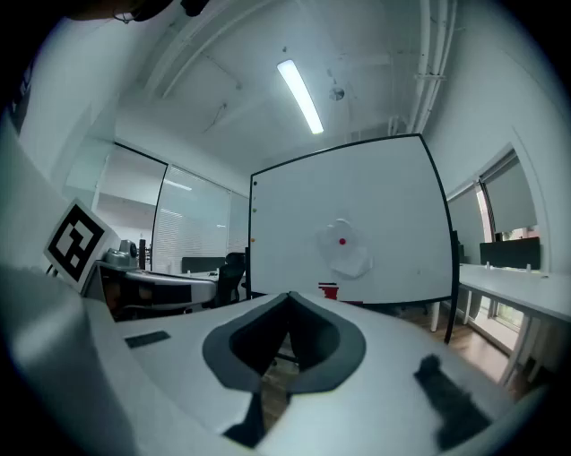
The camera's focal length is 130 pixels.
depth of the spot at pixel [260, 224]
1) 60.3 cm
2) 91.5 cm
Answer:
2
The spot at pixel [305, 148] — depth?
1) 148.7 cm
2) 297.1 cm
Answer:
2
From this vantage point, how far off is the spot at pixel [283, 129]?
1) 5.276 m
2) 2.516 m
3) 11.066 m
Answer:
2
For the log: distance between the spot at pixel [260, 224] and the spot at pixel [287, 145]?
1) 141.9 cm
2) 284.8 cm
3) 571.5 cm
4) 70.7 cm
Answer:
2
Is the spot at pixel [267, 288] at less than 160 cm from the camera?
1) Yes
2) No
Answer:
1
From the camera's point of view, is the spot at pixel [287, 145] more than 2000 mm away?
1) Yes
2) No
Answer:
1
